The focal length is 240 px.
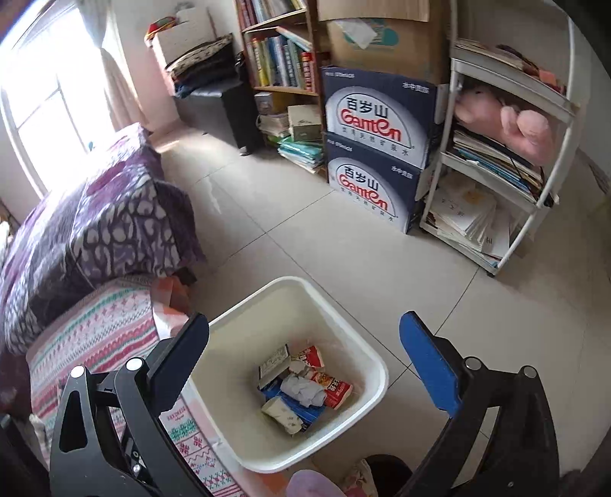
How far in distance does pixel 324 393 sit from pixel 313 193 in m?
0.692

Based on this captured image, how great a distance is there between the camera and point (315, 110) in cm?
80.7

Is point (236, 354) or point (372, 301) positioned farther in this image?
point (372, 301)

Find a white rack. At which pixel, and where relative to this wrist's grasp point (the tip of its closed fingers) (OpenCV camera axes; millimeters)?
(488, 177), offset (415, -199, 267)

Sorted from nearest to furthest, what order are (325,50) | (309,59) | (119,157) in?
(325,50)
(309,59)
(119,157)

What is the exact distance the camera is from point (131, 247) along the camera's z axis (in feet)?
1.399

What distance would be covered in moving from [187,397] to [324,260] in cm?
51.8

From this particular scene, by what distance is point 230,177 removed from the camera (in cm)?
103.4

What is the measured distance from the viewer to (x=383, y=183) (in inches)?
25.71

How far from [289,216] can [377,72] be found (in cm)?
54.6

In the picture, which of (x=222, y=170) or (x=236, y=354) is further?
(x=222, y=170)

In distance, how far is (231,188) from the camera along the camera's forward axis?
0.976 metres

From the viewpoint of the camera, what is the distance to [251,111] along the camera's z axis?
98.2 cm

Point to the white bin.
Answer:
(367, 386)

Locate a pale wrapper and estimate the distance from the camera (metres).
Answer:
[283, 419], 0.354 metres

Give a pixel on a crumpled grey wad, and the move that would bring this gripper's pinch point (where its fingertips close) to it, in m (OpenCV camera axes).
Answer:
[304, 390], offset (-0.004, 0.239, 0.274)

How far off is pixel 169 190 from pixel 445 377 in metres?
0.614

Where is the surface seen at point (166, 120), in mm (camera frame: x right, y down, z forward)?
(-1382, -1283, 1783)

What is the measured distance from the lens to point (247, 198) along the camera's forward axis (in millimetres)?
909

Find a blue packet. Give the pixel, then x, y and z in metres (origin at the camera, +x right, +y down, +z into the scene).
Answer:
[302, 411], at (-0.007, 0.319, 0.386)

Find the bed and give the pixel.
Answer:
[103,337]

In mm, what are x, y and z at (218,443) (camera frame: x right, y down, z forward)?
(-106, 235, 198)

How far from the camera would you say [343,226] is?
2.477 feet
